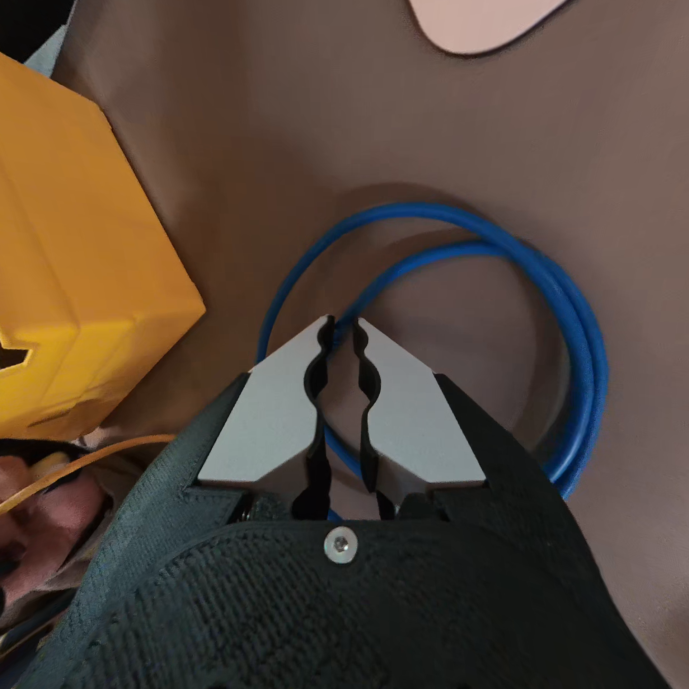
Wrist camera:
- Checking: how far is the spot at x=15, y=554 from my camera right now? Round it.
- Maybe 7 inches.
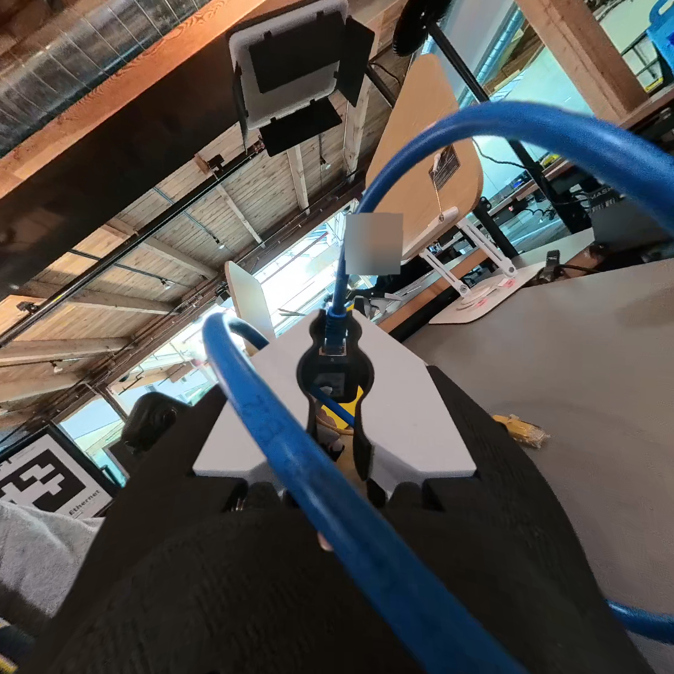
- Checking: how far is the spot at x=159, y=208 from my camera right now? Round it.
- Maybe 144 inches.
